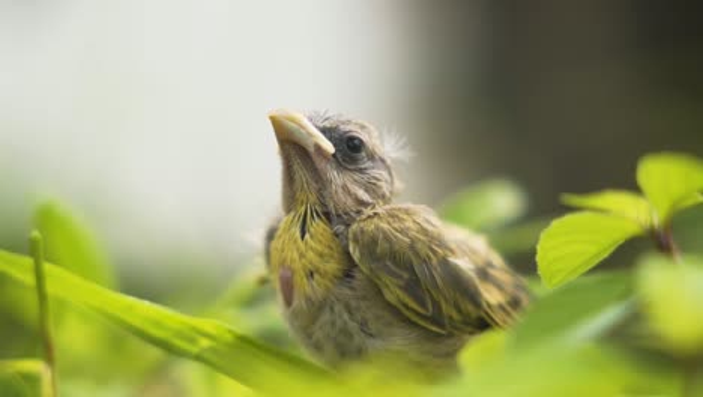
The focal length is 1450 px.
Exceeds 26 mm in width: the bird at 376,254? yes
How far back from the lens is the bird at 376,254 in mm? 282 mm
